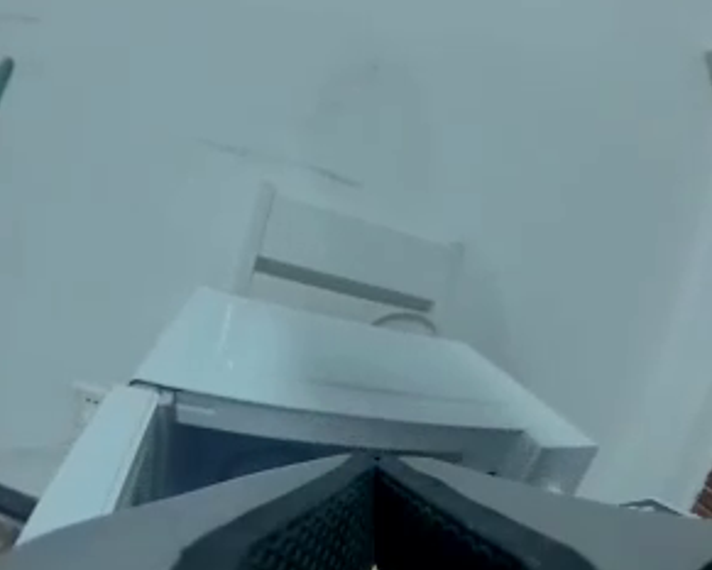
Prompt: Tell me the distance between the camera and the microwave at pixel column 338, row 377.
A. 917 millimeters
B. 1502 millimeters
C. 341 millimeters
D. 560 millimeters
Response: C

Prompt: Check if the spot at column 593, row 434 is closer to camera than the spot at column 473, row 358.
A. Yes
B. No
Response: B

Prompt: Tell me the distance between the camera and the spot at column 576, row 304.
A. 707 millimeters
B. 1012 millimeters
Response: A

